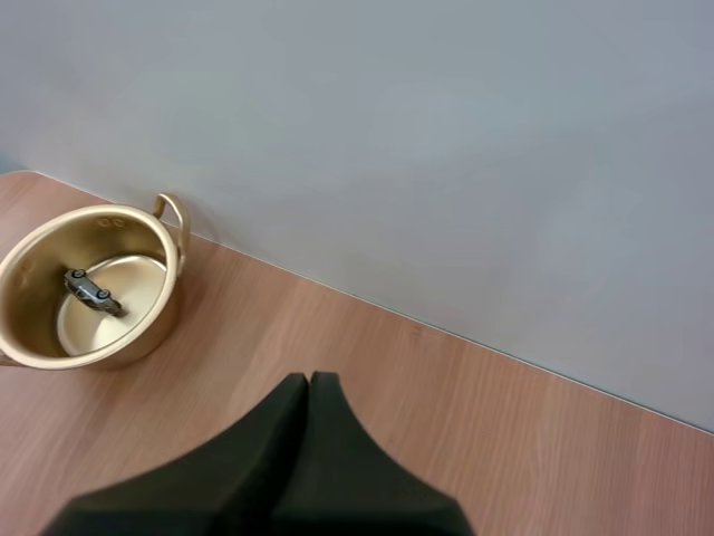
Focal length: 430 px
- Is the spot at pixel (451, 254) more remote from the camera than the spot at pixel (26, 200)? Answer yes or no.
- No
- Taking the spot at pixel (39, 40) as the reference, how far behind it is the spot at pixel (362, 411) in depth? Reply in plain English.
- Depth-wise, the spot at pixel (362, 411) exceeds the spot at pixel (39, 40) by 10.0 centimetres.
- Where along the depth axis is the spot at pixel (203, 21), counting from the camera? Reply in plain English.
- By my estimate, the spot at pixel (203, 21) is 22.3 centimetres from the camera.
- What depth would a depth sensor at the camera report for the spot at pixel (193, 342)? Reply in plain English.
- From the viewpoint of this photo, the spot at pixel (193, 342) is 43.5 centimetres away.
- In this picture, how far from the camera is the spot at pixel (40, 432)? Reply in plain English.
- The camera's distance to the spot at pixel (40, 432) comes out to 39.5 centimetres.
